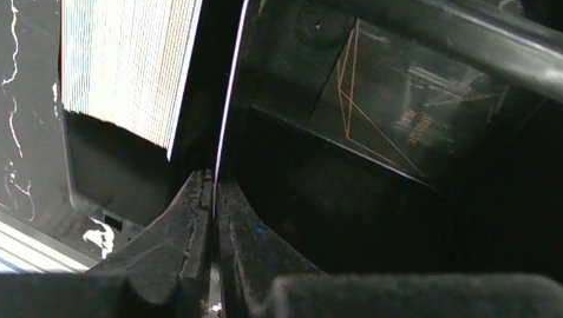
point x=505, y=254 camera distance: 16.2 cm
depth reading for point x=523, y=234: 15.6 cm
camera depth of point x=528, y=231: 15.3 cm
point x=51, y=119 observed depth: 27.2 cm
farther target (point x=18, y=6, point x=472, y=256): Point x=18, y=6
